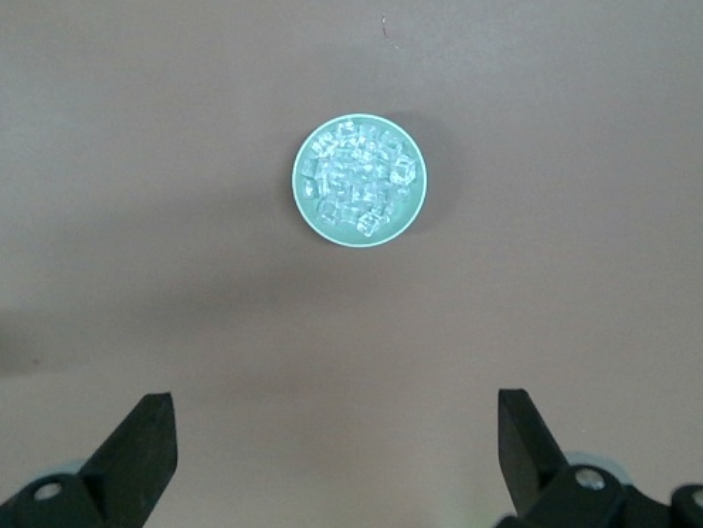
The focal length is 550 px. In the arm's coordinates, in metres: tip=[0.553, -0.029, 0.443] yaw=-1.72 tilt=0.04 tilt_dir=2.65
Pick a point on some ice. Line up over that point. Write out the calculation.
Ice: at (357, 178)
Going straight down, the gripper lands at: (364, 197)
Gap right in the picture ≈ -0.007 m
Gap up in the picture ≈ 0.020 m
Picture right, in the arm's axes = (cos(yaw), sin(yaw)) = (cos(-1.72), sin(-1.72)) = (-0.149, -0.989)
Picture up, in the arm's axes = (-sin(yaw), cos(yaw)) = (0.989, -0.149)
Move = gap right * picture right + gap up * picture up = -0.007 * (-0.149, -0.989) + 0.020 * (0.989, -0.149) = (0.021, 0.004) m
Goal = tip + move = (0.553, -0.029) + (0.021, 0.004) = (0.574, -0.025) m
Length of the move = sqrt(0.021^2 + 0.004^2) = 0.021 m
Lined up already (within 0.02 m)? 0.021 >= 0.02, so no
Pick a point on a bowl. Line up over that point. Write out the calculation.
Bowl: at (298, 183)
Going straight down, the gripper lands at: (364, 197)
Gap right in the picture ≈ -0.066 m
Gap up in the picture ≈ 0.016 m
Picture right, in the arm's axes = (cos(yaw), sin(yaw)) = (cos(-1.72), sin(-1.72)) = (-0.149, -0.989)
Picture up, in the arm's axes = (-sin(yaw), cos(yaw)) = (0.989, -0.149)
Move = gap right * picture right + gap up * picture up = -0.066 * (-0.149, -0.989) + 0.016 * (0.989, -0.149) = (0.026, 0.063) m
Goal = tip + move = (0.553, -0.029) + (0.026, 0.063) = (0.579, 0.034) m
Length of the move = sqrt(0.026^2 + 0.063^2) = 0.068 m
Lined up already (within 0.02 m)? 0.068 >= 0.02, so no
